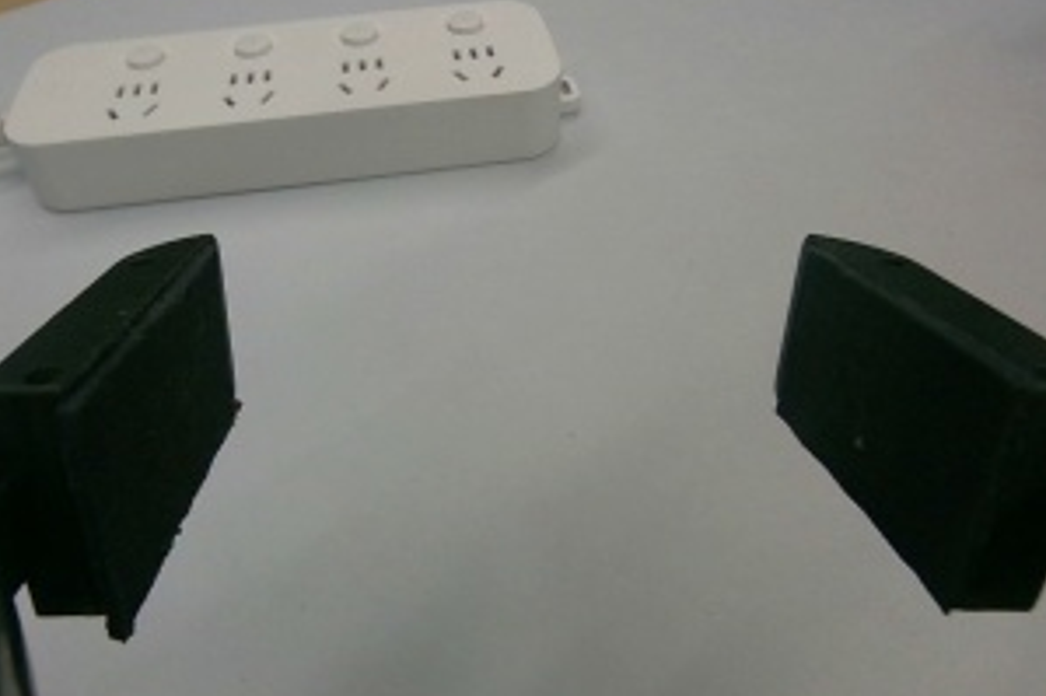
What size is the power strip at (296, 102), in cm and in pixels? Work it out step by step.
True span ≈ 20.2 cm
Endpoints: (1, 135), (561, 73)
Span in pixels = √((561 − 1)² + (135 − 73)²) = 563 px
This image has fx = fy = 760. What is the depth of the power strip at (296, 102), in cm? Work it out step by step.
Depth = focal length × true span ÷ span in pixels = 760 × 20.2 ÷ 563 = 27.3 cm
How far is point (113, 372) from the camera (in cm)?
7.6
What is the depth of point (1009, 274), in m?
0.245
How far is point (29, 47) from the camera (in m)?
0.370
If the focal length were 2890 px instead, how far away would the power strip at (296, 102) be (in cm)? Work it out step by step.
Depth = focal length × true span ÷ span in pixels = 2890 × 20.2 ÷ 563 = 103.7 cm
